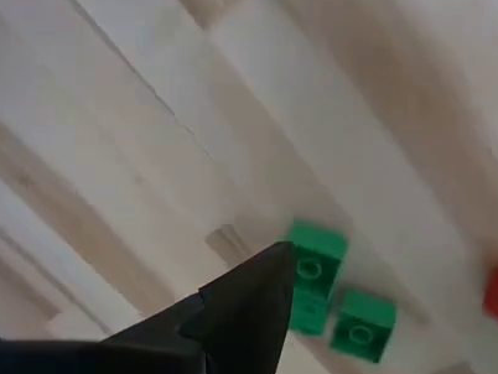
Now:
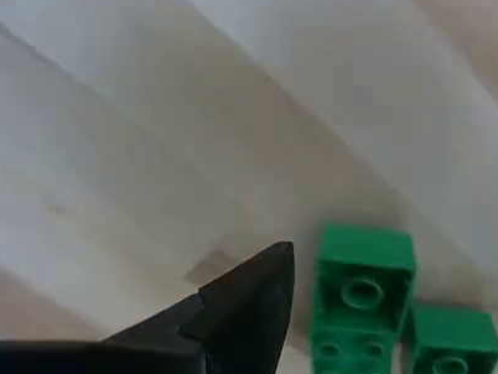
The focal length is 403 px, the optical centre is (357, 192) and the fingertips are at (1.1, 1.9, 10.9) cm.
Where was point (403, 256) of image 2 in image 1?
[339, 251]
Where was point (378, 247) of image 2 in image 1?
[322, 240]
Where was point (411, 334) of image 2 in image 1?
[337, 304]
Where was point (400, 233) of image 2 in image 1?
[340, 236]
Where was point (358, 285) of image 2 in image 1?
[307, 263]
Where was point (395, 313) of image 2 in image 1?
[327, 287]
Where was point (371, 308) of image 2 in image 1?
[312, 280]
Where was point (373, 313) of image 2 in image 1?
[313, 284]
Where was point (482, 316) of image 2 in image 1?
[387, 303]
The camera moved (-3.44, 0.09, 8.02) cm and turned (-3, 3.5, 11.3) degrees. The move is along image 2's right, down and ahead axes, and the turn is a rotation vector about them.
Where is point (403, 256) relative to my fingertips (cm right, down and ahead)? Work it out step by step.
Same point in image 1: (339, 251)
Lens distortion: small
Without the rotation = (339, 251) rotated by (3, -3.5, -11.3) degrees = (324, 235)
Parallax in x = 324 - 403 = -79 px
Pixels from centre = 324 - 357 = -33 px
Depth = (focal length * move right - pixels from centre * move ahead) / parallax = (403 * (-3.44) - (-33) * 8.02) / (-79) = (-1386.32 - (-264.66)) / (-79) = -1121.66 / (-79) = 14.2 cm
Right of the camera = (x - centre x) * depth / focal length = (403 - 357) * 14.2 / 403 = 1.6 cm
Down from the camera = (y - centre y) * depth / focal length = (256 - 192) * 14.2 / 403 = 2.3 cm
Offset = (right, down, depth) - fingertips = (1.6, 2.3, 14.2) - (1.1, 1.9, 10.9) = (0.5, 0.4, 3.3) cm
If I closed now, would that point be between the fingertips? no
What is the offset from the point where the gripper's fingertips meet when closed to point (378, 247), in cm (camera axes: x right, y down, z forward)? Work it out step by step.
Same point in image 1: (322, 240)
Lens distortion: small
Without the rotation = (322, 240) rotated by (3, -3.5, -11.3) degrees = (305, 227)
Parallax in x = 305 - 378 = -73 px
Pixels from centre = 305 - 357 = -52 px
Depth = (focal length * move right - pixels from centre * move ahead) / parallax = (403 * (-3.44) - (-52) * 8.02) / (-73) = (-1386.32 - (-417.04)) / (-73) = -969.28 / (-73) = 13.3 cm
Right of the camera = (x - centre x) * depth / focal length = (378 - 357) * 13.3 / 403 = 0.7 cm
Down from the camera = (y - centre y) * depth / focal length = (247 - 192) * 13.3 / 403 = 1.8 cm
Offset = (right, down, depth) - fingertips = (0.7, 1.8, 13.3) - (1.1, 1.9, 10.9) = (-0.4, -0.1, 2.4) cm
If I closed now, would that point be between the fingertips? no
